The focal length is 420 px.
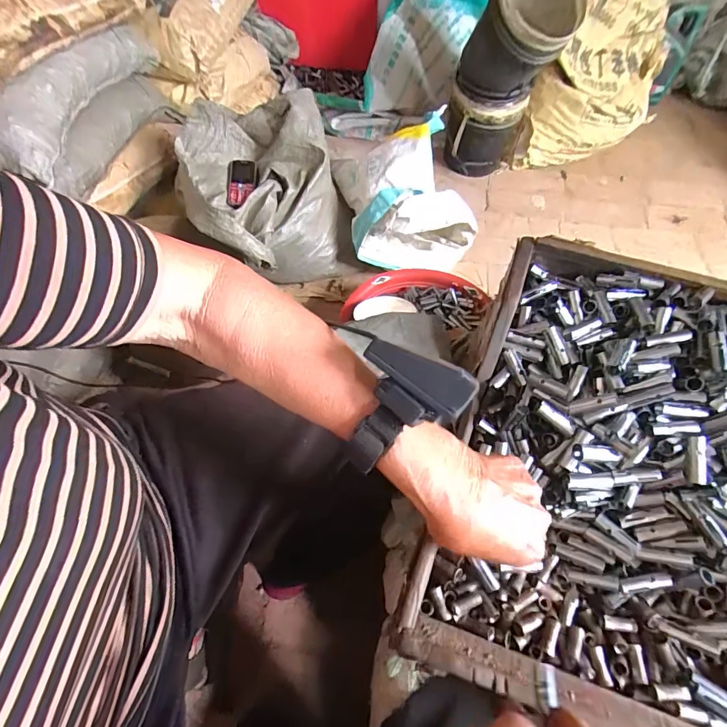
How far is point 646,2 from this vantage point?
4.389ft

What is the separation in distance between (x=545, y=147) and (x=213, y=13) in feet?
3.360

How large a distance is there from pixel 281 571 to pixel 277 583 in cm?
3.3

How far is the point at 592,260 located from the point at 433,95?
1421 millimetres

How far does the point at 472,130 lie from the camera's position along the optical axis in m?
1.262

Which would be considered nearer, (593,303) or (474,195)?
(593,303)

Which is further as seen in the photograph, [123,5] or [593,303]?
[123,5]

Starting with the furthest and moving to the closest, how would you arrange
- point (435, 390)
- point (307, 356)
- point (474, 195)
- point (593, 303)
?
point (474, 195) → point (593, 303) → point (307, 356) → point (435, 390)

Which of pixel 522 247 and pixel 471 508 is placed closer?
pixel 471 508

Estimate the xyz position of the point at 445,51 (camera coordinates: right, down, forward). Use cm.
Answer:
(27.3, -103.3, 143.7)

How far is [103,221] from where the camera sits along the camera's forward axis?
0.241 m

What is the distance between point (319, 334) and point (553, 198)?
1.382 metres

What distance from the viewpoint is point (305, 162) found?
89.4cm

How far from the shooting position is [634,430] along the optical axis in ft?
1.143

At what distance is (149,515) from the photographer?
1.098 feet

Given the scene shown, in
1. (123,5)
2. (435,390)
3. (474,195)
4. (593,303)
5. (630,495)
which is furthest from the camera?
(474,195)

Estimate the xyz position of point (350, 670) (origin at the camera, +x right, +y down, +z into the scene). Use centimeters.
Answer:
(-2.1, 49.7, 65.2)

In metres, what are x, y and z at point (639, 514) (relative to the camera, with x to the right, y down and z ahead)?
(0.230, 0.126, 0.338)

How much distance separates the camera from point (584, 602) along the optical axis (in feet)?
1.118

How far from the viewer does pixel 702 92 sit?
1709 millimetres

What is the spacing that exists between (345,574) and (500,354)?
0.524 m

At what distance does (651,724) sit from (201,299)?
0.424 meters

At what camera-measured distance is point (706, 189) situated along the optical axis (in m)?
1.324
